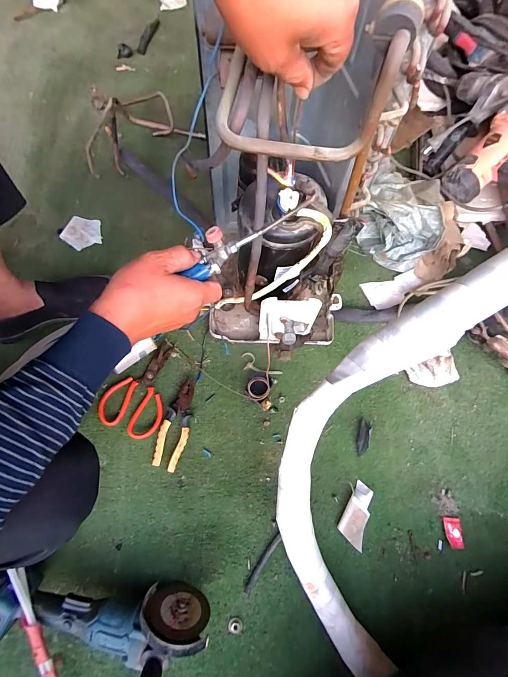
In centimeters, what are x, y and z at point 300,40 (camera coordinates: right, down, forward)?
(3.3, -21.3, 25.6)

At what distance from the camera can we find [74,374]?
27.8 centimetres

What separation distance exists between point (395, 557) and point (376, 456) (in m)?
0.172

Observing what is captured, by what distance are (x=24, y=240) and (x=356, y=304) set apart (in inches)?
31.29

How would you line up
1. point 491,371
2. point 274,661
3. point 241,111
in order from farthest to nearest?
point 491,371 > point 274,661 > point 241,111

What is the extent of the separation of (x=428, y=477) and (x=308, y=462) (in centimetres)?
31.5

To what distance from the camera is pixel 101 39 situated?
3.749 ft

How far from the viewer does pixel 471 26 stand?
89.7 cm

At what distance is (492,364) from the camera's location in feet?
2.296

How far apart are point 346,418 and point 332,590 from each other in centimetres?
28.7

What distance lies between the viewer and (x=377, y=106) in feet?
0.940

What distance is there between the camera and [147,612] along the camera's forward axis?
16.80 inches

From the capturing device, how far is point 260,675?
45.9 cm

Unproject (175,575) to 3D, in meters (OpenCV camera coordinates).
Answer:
(-0.128, 0.392, 0.488)

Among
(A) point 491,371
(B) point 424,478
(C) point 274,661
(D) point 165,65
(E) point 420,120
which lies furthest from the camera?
(D) point 165,65

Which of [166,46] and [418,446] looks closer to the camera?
[418,446]

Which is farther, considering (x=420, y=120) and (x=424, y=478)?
(x=420, y=120)

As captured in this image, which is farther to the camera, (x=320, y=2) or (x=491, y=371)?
(x=491, y=371)

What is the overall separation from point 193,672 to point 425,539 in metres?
0.448

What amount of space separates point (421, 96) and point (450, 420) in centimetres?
88.2

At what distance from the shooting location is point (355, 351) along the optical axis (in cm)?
36.4

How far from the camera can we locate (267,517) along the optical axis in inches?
21.11

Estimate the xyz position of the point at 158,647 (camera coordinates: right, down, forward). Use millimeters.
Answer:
(-127, 415, 387)
